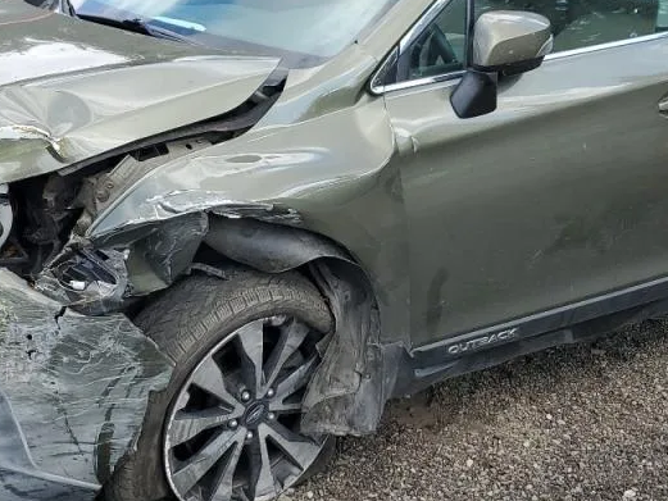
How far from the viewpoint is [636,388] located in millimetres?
4251

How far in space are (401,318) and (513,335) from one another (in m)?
0.45

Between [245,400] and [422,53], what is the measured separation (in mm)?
1073

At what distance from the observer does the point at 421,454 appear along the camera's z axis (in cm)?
375

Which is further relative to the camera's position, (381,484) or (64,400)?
(381,484)

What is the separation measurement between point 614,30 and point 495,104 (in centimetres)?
60

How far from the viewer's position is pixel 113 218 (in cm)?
296

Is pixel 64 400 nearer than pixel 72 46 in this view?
Yes

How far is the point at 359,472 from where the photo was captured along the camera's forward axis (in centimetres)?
363

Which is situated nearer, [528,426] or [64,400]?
[64,400]

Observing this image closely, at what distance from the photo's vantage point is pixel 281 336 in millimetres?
3286

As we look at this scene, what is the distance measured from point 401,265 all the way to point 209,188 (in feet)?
2.07

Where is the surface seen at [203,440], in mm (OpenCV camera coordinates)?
(-349, 505, 3295)

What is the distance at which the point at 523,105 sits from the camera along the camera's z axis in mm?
3513

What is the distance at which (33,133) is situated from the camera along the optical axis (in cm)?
302

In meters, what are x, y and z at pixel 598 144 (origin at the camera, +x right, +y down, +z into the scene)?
(0.79, -0.32, 3.68)

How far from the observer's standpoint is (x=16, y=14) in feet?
13.5

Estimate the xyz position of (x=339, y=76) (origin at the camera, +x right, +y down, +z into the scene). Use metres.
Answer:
(0.01, -0.47, 3.31)

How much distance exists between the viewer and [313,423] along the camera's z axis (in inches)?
134

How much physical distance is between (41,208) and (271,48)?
837 millimetres

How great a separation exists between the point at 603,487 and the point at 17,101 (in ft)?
6.50
